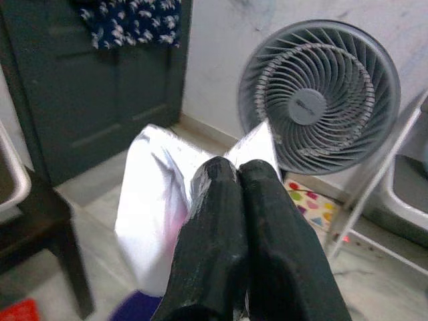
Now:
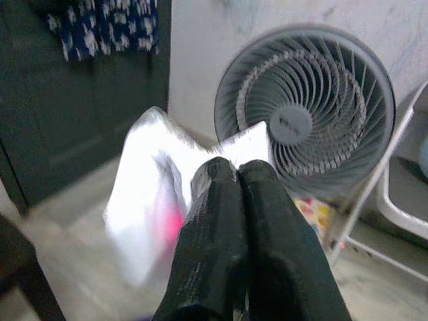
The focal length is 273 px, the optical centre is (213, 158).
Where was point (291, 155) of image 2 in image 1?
[306, 136]
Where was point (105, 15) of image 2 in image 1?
[134, 8]
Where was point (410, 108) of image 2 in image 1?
[417, 108]
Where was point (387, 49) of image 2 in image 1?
[398, 52]
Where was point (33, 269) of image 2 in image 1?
[69, 227]
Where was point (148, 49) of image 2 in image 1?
[170, 43]
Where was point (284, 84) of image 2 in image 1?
[302, 72]
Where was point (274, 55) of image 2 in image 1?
[292, 47]
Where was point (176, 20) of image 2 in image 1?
[196, 18]
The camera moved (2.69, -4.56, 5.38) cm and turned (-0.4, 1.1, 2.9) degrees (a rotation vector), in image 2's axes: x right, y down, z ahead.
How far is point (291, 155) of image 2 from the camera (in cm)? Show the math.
Match in image 1: (306, 136)
Lens distortion: small
Corrected for the turn = (306, 136) rotated by (0.4, -1.1, -2.9) degrees = (299, 130)
Shift in y = 130 − 155 = -25 px
Pixels from centre = 130 − 158 = -28 px
Depth = (focal length × move down − pixels from centre × move ahead) ÷ shift = (273 × (-4.56) − (-28) × 5.38) ÷ (-25) = (-1244.88 − (-150.64)) ÷ (-25) = -1094.24 ÷ (-25) = 43.8 cm
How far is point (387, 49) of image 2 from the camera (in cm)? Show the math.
Match in image 1: (398, 52)
Lens distortion: small
Corrected for the turn = (398, 52) rotated by (0.4, -1.1, -2.9) degrees = (385, 42)
Shift in y = 42 − 49 = -7 px, too small to triangulate
Estimated depth ≈ 87.4 cm
